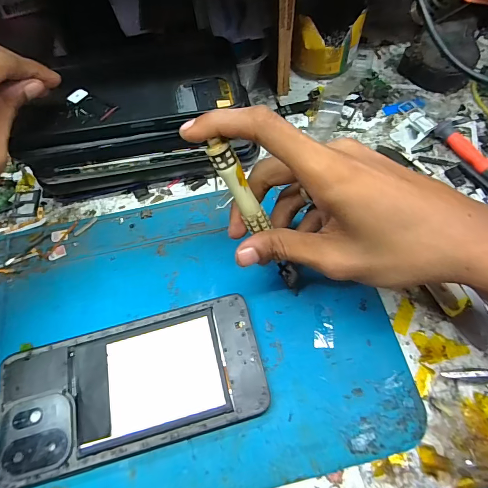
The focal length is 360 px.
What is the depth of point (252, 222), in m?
0.215
